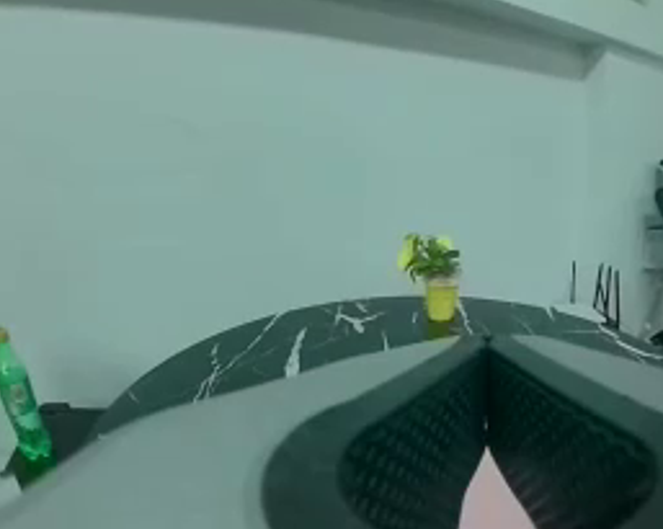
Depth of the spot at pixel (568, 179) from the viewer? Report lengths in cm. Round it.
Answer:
125
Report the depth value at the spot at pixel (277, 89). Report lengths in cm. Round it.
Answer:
93
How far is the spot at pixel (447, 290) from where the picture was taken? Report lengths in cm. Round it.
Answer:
70
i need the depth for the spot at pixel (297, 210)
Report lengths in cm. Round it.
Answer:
103
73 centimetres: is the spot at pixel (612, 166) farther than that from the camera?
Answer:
yes
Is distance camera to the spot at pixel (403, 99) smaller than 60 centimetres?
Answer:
no
